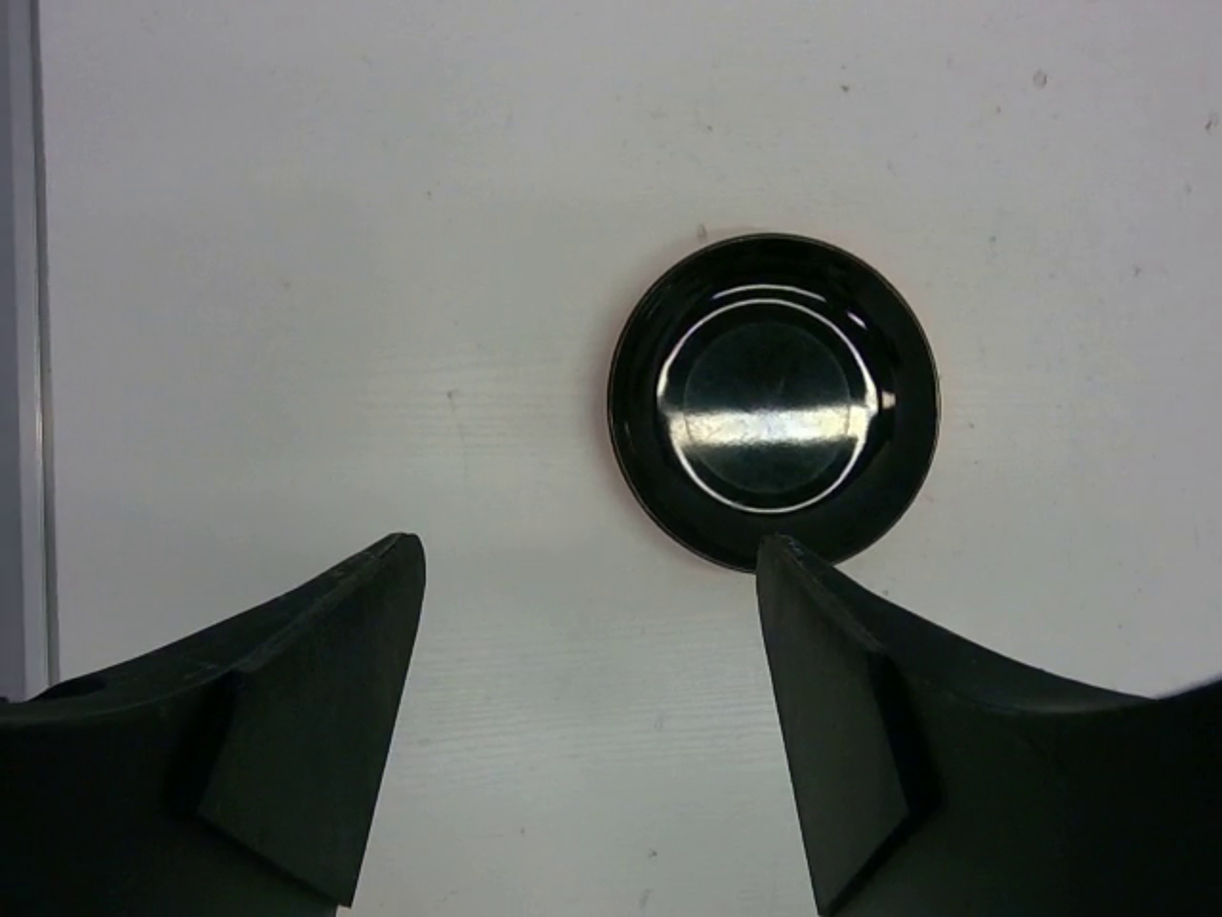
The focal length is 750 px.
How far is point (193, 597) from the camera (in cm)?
33.3
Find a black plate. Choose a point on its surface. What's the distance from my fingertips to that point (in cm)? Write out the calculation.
Where the fingertips would meet: at (586, 550), depth ≈ 14.9 cm
Black plate: at (774, 392), depth ≈ 33.6 cm
Forward = object depth − fingertip depth = 33.6 − 14.9 = 18.7 cm
Right of the fingertips ≈ 7.7 cm
Down from the fingertips ≈ -5.0 cm
Total distance = √(forward² + right² + down²) = √(18.7² + 7.7² + (-5.0)²) = 20.8 cm
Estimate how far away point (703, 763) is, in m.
0.347
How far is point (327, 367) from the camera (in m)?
0.336
